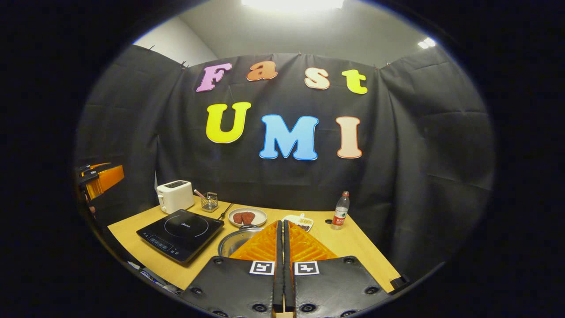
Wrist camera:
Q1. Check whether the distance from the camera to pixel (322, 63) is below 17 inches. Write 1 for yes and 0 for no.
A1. 0

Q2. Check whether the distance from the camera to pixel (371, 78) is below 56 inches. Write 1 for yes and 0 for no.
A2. 1

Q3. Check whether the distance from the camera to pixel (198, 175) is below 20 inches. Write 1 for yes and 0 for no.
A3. 0

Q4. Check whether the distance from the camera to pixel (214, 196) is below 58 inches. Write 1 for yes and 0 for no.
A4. 1

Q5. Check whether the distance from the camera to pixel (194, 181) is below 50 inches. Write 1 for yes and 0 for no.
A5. 1

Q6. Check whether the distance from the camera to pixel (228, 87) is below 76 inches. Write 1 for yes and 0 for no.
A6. 1

